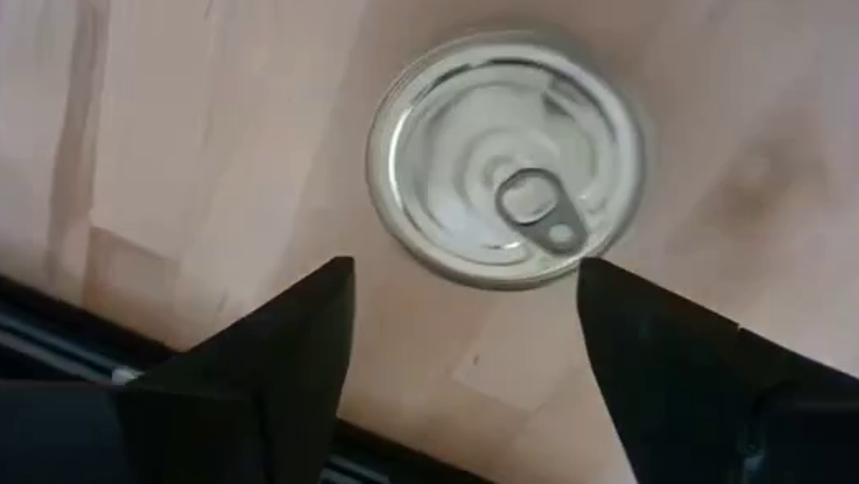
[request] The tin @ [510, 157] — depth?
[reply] The tin sits 0.16 meters from the camera.
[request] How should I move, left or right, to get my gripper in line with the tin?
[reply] Horizontally, the tin is offset from the gripper to the right.
